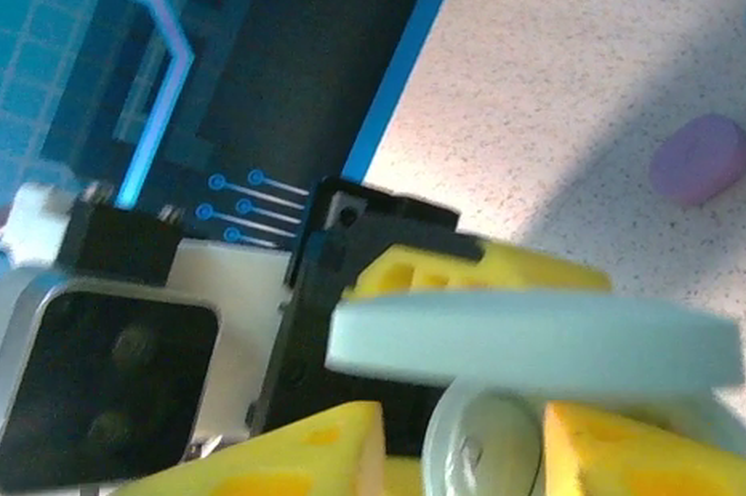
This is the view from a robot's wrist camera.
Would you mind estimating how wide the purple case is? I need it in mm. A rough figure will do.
61 mm
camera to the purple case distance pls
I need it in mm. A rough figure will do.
360 mm
